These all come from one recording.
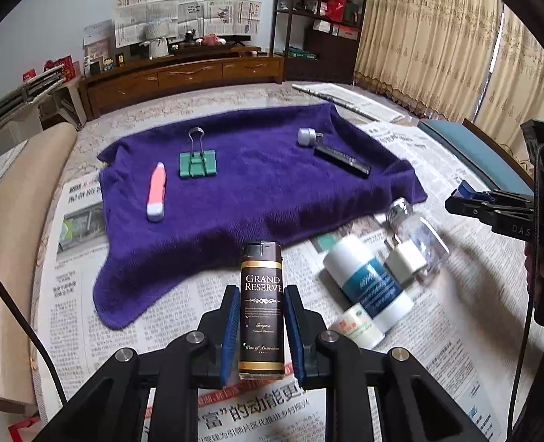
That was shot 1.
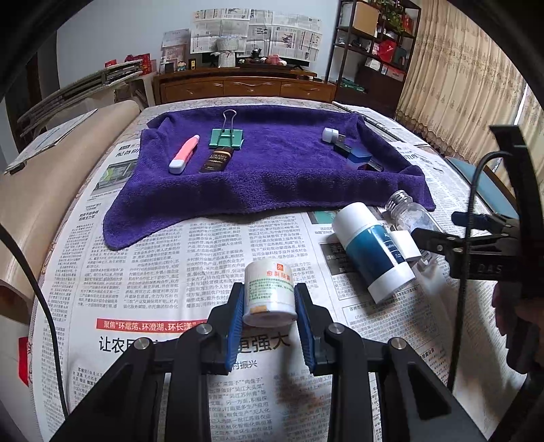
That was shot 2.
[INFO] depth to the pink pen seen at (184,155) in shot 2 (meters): 0.22
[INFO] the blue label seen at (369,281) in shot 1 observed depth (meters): 0.15
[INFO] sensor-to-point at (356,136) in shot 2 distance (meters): 0.31
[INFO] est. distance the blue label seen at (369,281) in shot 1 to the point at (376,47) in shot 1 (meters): 2.97
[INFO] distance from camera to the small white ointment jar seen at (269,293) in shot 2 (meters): 0.10
